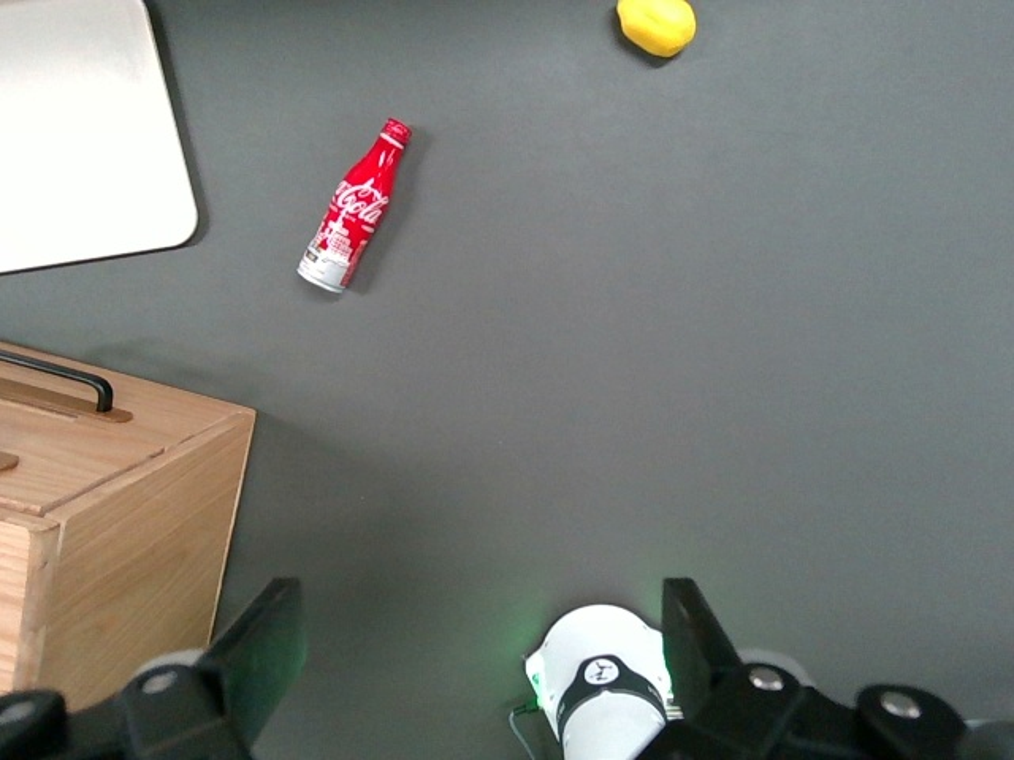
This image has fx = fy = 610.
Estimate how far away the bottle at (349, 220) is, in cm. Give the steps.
True size ≈ 18.5 cm
Opposite edges: (318, 284), (399, 123)
Apparent size = √((399 − 318)² + (284 − 123)²) = 180 px
Distance = focal length × true size ÷ apparent size = 610 × 18.5 ÷ 180 = 62.7 cm
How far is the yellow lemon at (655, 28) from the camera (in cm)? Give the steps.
True size ≈ 7.3 cm
Opposite edges: (621, 28), (694, 28)
Apparent size = 694 − 621 = 73 px
Distance = focal length × true size ÷ apparent size = 610 × 7.3 ÷ 73 = 61.0 cm
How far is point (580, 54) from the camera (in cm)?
64.7
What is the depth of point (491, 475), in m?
0.730
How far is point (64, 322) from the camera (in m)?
0.691
